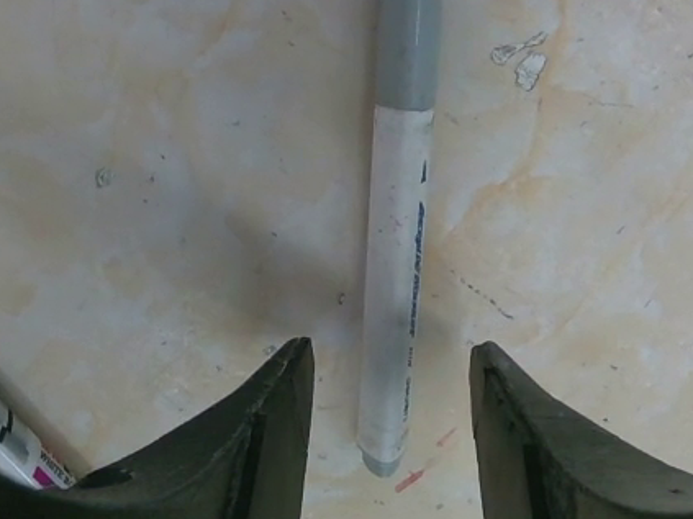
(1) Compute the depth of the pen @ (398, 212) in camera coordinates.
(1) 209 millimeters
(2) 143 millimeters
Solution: 2
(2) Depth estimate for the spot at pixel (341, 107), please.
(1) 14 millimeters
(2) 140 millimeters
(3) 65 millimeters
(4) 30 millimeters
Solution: 2
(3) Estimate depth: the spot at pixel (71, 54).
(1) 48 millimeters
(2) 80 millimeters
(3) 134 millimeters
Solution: 3
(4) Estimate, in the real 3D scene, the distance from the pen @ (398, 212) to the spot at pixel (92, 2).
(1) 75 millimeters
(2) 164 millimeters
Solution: 1
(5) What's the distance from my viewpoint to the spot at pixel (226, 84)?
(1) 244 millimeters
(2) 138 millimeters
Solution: 2
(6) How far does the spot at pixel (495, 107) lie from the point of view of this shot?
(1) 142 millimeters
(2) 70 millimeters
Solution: 1
